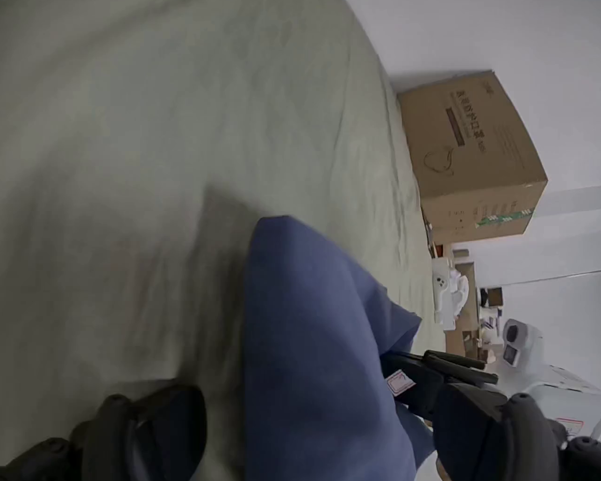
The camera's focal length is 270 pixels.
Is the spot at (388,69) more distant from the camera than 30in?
yes
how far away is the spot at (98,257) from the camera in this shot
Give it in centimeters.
roughly 6.9cm
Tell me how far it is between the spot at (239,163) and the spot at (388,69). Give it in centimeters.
roughly 118.9cm
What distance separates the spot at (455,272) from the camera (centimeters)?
roughly 97.0cm
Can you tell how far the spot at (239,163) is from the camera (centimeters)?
roughly 13.4cm
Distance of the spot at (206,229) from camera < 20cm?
yes
